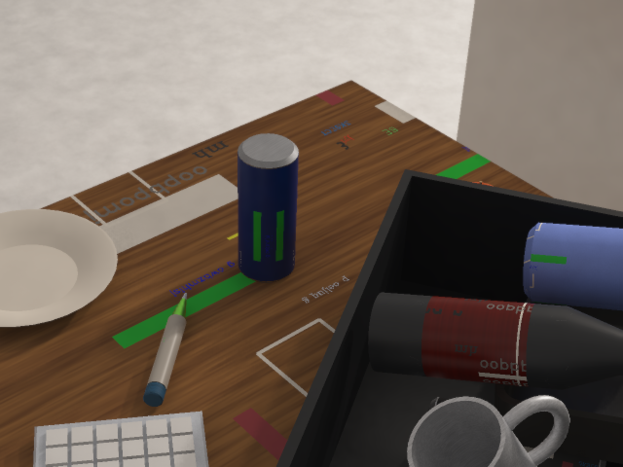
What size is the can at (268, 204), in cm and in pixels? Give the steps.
True size ≈ 13.9 cm
Endpoints: (268, 133), (268, 282)
Size in pixels = 282 - 133 = 149 px
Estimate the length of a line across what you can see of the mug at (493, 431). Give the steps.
True size ≈ 10.0 cm
Endpoints: (413, 431), (568, 431)
Size in pixels = 568 - 413 = 155 px
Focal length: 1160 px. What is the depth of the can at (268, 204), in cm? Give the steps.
Distance = focal length * true size / size in pixels = 1160 * 13.9 / 149 = 108.2 cm
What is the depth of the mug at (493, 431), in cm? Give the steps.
Distance = focal length * true size / size in pixels = 1160 * 10.0 / 155 = 74.8 cm
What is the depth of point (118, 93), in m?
2.540
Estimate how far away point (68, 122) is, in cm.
244.0
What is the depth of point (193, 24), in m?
2.814
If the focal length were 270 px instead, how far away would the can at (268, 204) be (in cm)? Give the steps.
Distance = focal length * true size / size in pixels = 270 * 13.9 / 149 = 25.2 cm
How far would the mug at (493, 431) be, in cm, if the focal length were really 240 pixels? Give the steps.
Distance = focal length * true size / size in pixels = 240 * 10.0 / 155 = 15.5 cm
